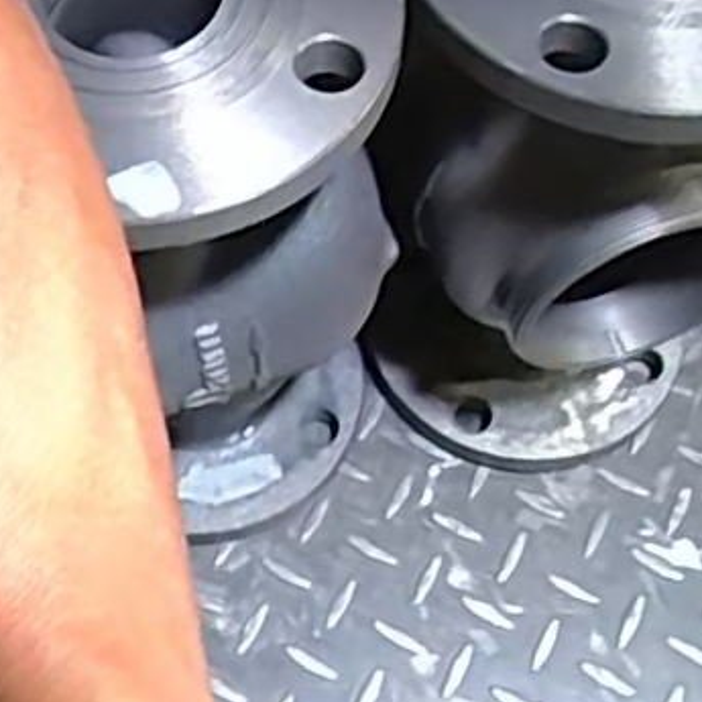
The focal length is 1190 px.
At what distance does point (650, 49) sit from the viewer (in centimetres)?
33.7

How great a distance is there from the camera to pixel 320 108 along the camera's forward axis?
1.081ft

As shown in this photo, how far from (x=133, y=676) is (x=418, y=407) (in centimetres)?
38.5

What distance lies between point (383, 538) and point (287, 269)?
0.20 m

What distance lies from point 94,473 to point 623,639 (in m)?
0.38

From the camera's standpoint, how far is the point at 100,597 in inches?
7.99

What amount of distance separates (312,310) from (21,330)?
20.7 centimetres

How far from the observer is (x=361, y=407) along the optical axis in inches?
22.82

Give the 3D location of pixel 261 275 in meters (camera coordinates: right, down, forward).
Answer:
(-0.030, -0.025, 0.402)

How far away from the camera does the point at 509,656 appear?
53.5 centimetres

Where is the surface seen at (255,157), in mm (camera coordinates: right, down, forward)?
(-27, -53, 329)

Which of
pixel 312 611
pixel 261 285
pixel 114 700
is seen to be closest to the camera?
pixel 114 700

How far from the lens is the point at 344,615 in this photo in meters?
0.54

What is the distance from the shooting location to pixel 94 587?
204 millimetres

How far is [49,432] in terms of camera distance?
0.21 m

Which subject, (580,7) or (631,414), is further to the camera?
(631,414)

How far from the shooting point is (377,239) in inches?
17.13

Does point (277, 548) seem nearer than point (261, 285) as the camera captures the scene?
No

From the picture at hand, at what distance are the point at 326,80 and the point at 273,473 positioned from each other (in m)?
0.25

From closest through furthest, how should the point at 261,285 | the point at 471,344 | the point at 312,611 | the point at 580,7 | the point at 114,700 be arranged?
the point at 114,700 < the point at 580,7 < the point at 261,285 < the point at 312,611 < the point at 471,344

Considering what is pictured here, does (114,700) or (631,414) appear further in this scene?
(631,414)

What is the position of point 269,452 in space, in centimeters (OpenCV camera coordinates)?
(-3.8, 4.7, 55.4)

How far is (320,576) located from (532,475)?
11.2 centimetres
